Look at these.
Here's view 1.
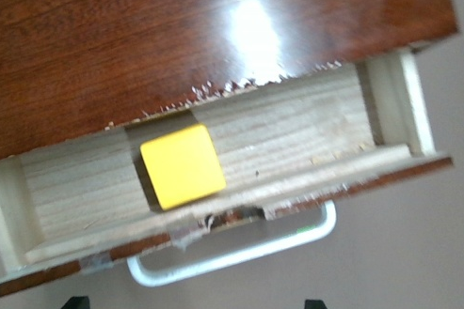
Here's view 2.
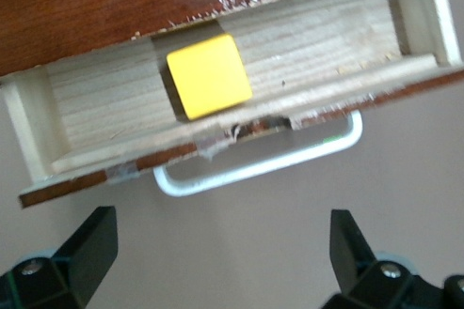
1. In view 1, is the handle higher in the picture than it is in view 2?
no
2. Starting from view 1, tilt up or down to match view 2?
down
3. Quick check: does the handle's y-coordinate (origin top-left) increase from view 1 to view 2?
no
